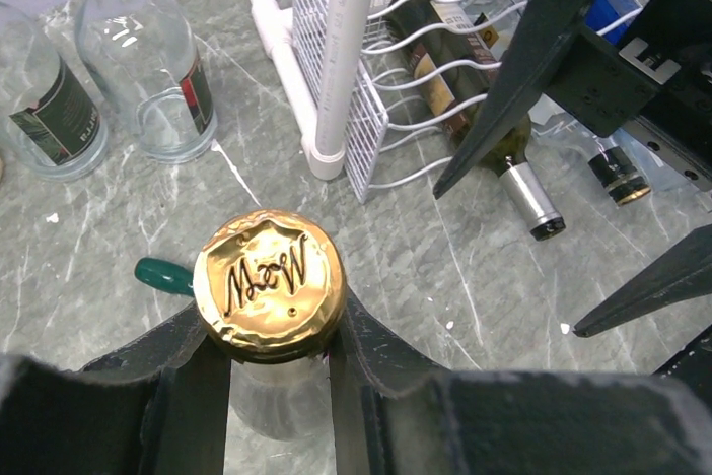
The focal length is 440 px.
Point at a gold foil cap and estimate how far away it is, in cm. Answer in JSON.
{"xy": [269, 274], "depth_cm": 9.9}
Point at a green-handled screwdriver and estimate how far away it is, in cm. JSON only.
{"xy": [158, 272], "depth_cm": 39.0}
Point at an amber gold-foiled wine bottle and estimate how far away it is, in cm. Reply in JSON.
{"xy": [439, 48], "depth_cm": 41.9}
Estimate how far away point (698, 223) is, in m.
0.44
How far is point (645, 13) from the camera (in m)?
0.17
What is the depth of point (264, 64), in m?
0.51
